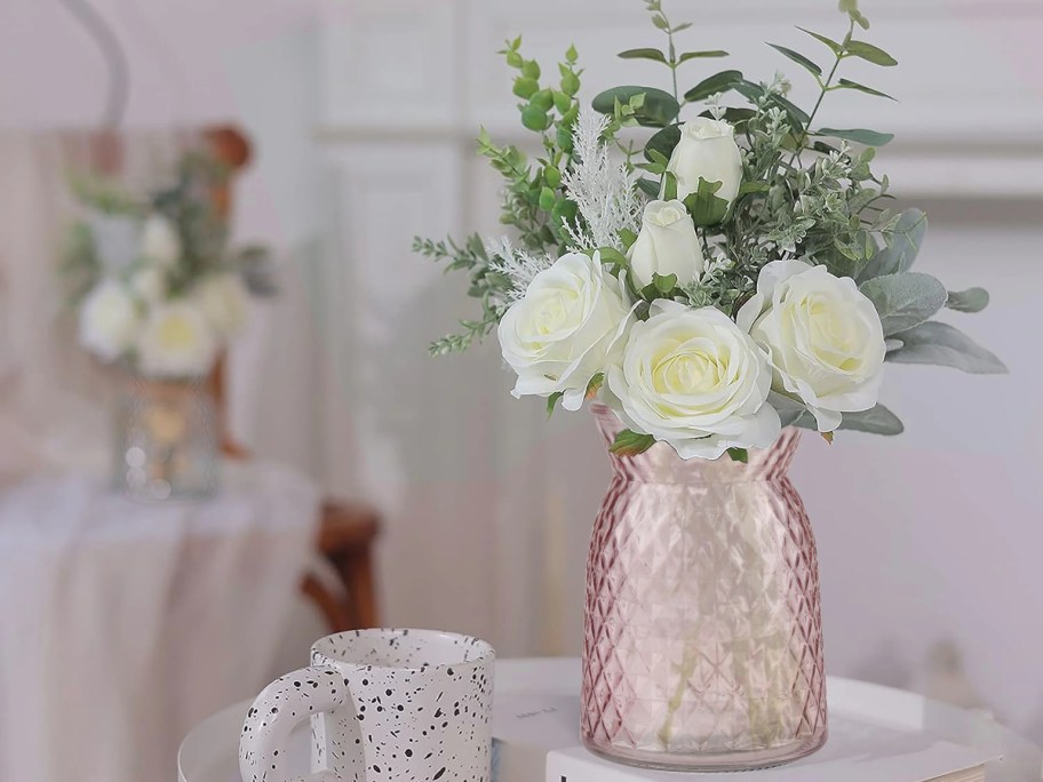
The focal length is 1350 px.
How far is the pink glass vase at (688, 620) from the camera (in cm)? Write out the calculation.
Opposite edges: (660, 443), (660, 767)
Physical size ≈ 19.4 cm
Size in the image = 767 - 443 = 324 px
Distance from the camera = focal length · physical size / size in the image = 1350 · 19.4 / 324 = 80.8 cm
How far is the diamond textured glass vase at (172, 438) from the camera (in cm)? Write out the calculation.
Opposite edges: (165, 382), (165, 500)
Physical size ≈ 16.4 cm
Size in the image = 500 - 382 = 118 px
Distance from the camera = focal length · physical size / size in the image = 1350 · 16.4 / 118 = 187.6 cm
